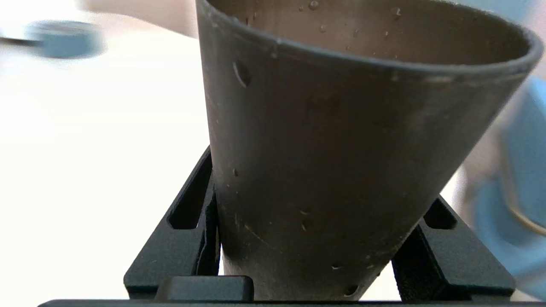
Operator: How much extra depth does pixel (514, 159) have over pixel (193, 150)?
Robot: 0.271 m
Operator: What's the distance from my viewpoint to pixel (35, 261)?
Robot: 0.270 m
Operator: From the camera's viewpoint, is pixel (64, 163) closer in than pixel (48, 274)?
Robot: No
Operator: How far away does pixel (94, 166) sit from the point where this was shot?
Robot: 0.382 m
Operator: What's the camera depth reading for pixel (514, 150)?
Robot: 0.715 m
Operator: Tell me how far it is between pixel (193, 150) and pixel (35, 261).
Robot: 0.222 m
